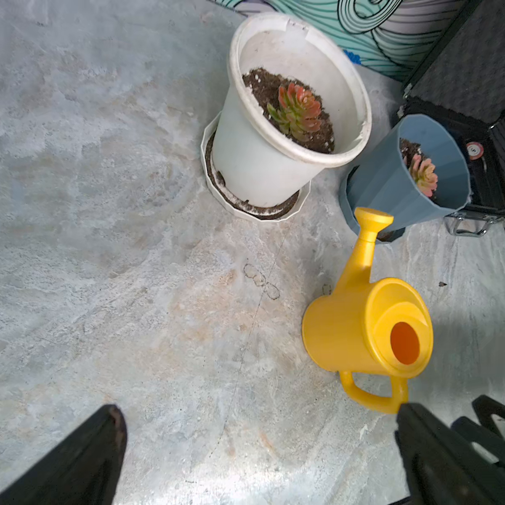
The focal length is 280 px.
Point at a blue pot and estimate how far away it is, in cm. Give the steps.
Position in the image: (377, 186)
Endpoints: (387, 134), (416, 223)
Apparent size = sqrt((416 - 387)^2 + (223 - 134)^2) = 94 px
Actual size: about 12.1 cm
Depth = focal length * actual size / apparent size = 280 * 12.1 / 94 = 36.0 cm
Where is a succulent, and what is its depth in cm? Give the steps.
Position in the image: (296, 116)
Endpoints: (278, 92), (314, 131)
Apparent size = sqrt((314 - 278)^2 + (131 - 92)^2) = 53 px
Actual size: about 5.7 cm
Depth = focal length * actual size / apparent size = 280 * 5.7 / 53 = 30.1 cm
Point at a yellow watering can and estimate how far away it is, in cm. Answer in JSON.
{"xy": [365, 325], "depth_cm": 27.9}
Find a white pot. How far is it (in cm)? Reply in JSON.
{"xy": [264, 165], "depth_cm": 30.2}
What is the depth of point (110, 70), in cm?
36.1
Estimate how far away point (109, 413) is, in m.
0.087
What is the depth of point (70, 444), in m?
0.073
